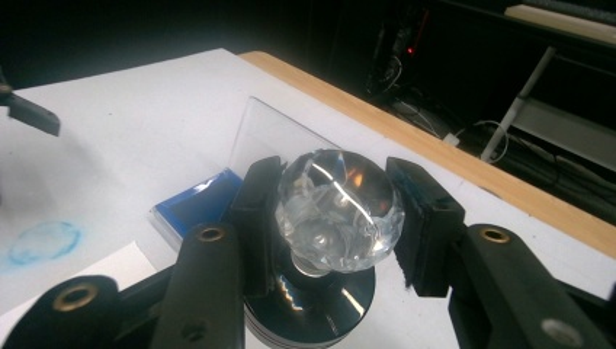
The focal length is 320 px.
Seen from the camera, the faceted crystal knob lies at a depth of 8.3 cm.
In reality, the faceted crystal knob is 3.4 cm wide.
